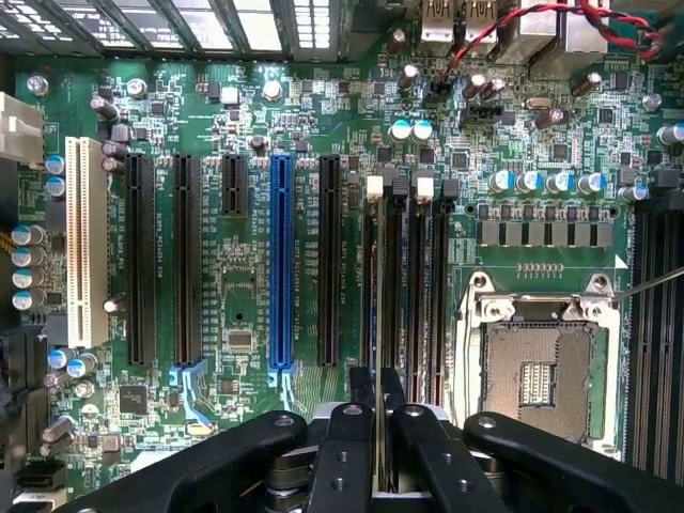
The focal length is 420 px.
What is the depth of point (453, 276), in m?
0.189
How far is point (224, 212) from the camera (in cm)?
17.8
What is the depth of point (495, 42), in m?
0.170
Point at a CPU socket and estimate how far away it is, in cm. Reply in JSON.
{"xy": [535, 375], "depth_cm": 19.1}
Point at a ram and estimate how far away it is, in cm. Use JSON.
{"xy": [378, 320], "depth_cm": 18.4}
